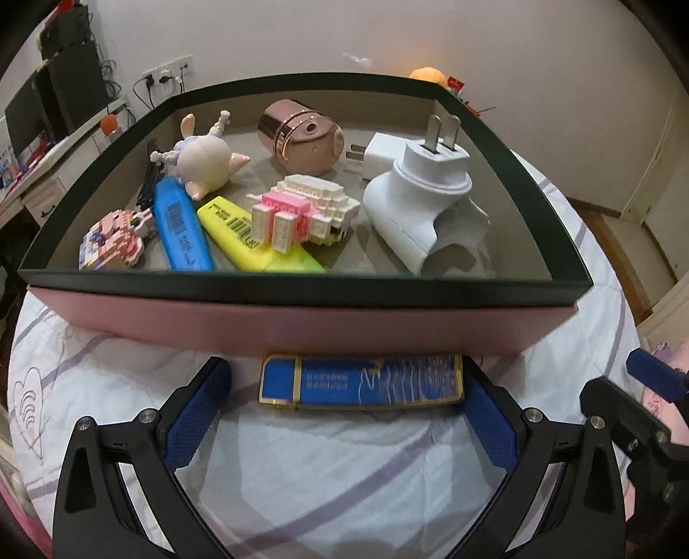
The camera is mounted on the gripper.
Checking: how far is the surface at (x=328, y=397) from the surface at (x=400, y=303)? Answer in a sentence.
A string stretched from the surface at (x=328, y=397) to the surface at (x=400, y=303) would measure 4.7 centimetres.
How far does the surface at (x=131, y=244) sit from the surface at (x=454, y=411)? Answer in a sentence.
The actual distance between the surface at (x=454, y=411) and the surface at (x=131, y=244) is close to 19.0 centimetres.
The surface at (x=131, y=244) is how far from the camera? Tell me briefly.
The depth of the surface at (x=131, y=244) is 12.2 centimetres.
